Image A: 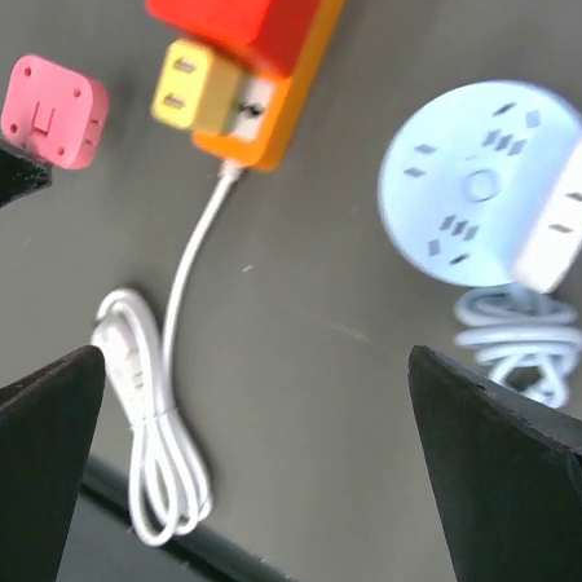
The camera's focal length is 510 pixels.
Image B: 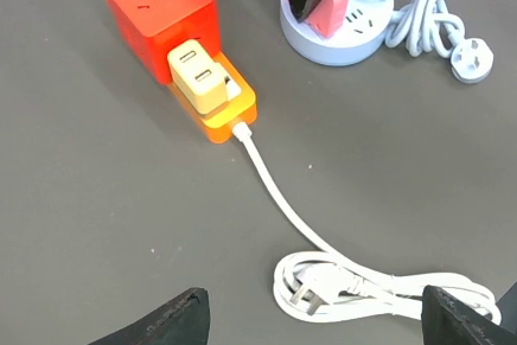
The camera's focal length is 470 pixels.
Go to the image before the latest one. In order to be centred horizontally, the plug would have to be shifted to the right.
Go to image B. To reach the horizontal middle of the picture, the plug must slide left.
